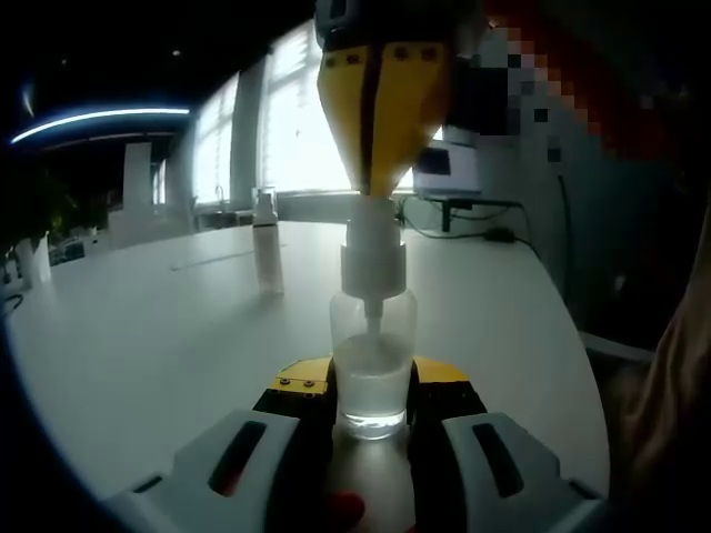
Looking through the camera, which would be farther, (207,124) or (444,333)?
(207,124)

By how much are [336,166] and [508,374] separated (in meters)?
1.649

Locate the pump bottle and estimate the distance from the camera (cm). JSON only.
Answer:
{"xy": [373, 361], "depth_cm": 7.9}

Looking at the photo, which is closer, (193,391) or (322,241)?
(193,391)

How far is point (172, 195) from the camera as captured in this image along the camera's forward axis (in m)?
3.335

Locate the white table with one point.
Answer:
[133,344]

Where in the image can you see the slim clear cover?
(266, 209)

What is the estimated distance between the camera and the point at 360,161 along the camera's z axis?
2.76 inches

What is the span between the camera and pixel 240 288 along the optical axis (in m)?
0.277

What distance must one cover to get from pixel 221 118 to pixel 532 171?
3342 millimetres

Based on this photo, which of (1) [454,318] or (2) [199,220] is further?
(2) [199,220]

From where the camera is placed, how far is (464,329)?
0.600ft

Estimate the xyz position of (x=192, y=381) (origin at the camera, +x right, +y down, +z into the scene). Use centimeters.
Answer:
(-10.9, 8.0, 10.7)

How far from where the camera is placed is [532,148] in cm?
67.9

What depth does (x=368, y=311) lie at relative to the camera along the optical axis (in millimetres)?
76

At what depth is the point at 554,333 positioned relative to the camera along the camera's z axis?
0.148 m

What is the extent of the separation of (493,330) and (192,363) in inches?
9.47

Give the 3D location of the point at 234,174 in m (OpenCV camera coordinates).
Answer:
(-1.392, -0.912, 2.210)

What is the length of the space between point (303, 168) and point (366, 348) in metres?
1.861

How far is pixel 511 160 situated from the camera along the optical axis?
31.42 inches
